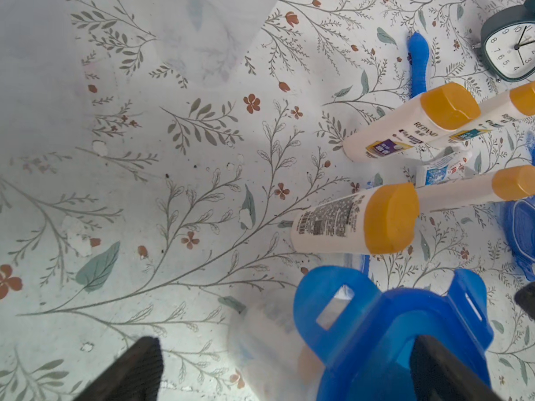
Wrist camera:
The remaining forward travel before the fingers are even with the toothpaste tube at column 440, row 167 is 26 cm.
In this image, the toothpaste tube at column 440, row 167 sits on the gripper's right.
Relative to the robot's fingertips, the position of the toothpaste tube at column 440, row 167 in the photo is higher.
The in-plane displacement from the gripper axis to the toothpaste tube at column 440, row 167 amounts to 18 cm right and 6 cm down.
